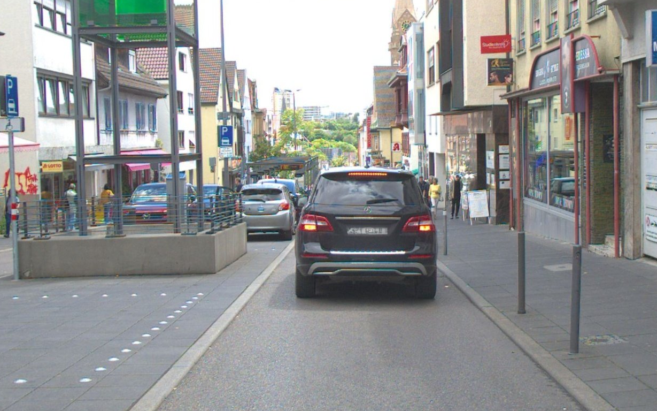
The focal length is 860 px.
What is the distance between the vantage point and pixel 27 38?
34.7 metres

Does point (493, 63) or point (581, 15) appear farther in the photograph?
point (493, 63)

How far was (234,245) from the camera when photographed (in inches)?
662

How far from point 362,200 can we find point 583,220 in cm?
797

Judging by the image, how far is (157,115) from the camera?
55461mm

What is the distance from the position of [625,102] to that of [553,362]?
8.27 meters

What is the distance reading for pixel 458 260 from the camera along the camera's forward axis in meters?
16.8

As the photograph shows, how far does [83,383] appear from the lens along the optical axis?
267 inches

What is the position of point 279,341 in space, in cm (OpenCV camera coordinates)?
(-48, 128, 861)

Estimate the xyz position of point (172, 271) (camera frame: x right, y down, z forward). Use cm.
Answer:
(-261, 104, 1462)

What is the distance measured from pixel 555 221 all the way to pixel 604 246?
3900 millimetres

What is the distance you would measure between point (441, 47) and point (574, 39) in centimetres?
1554

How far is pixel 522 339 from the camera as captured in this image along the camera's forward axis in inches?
337

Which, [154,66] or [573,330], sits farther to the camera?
[154,66]

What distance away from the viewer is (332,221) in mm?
10859

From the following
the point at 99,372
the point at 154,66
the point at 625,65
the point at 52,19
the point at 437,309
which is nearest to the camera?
the point at 99,372

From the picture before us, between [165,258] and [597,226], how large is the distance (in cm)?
815

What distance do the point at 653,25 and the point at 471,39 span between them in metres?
16.6

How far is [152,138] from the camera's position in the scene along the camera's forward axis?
5391 cm

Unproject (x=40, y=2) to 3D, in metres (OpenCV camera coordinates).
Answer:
(-11.84, -7.96, 35.96)

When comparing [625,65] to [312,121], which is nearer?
[625,65]

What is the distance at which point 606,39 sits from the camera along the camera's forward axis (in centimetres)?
1528

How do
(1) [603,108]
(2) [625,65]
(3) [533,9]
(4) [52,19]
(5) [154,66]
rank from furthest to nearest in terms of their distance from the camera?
1. (5) [154,66]
2. (4) [52,19]
3. (3) [533,9]
4. (1) [603,108]
5. (2) [625,65]
